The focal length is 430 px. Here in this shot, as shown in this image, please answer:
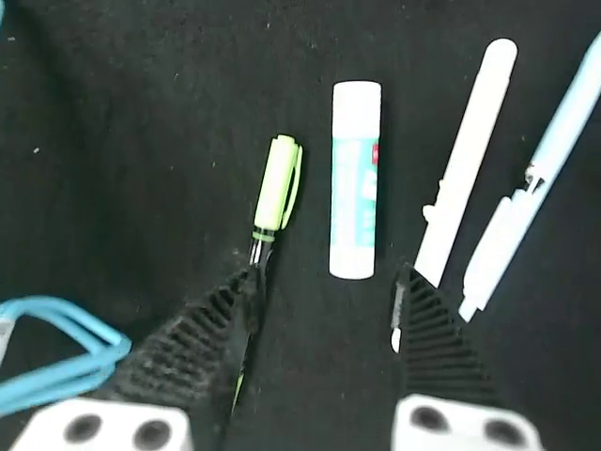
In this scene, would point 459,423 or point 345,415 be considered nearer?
point 459,423

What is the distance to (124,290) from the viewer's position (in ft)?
0.70

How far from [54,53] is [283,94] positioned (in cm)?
10.7

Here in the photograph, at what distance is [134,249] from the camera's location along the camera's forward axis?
21.1 cm

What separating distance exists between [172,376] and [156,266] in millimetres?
129

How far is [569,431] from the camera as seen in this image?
21.4 cm

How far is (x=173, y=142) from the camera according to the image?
0.661 feet

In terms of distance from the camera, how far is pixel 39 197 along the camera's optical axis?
0.21m

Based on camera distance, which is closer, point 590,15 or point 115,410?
point 115,410

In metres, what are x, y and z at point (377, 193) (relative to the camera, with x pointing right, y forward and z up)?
(0.039, 0.200, 0.012)

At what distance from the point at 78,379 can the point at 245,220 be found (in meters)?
0.11

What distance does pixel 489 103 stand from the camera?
186 mm

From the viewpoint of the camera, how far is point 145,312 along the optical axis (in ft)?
0.71

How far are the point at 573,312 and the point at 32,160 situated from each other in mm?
269

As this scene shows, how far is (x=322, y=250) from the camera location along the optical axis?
0.21m

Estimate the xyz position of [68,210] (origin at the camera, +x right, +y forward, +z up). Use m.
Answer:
(-0.111, 0.209, 0.004)

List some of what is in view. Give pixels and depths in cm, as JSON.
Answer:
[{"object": "light-blue pen", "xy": [531, 188], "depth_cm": 19.1}, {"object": "glue stick", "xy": [356, 216], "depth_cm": 18.4}, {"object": "green pen", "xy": [277, 193], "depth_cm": 18.9}, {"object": "white pen", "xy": [465, 201], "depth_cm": 19.4}]
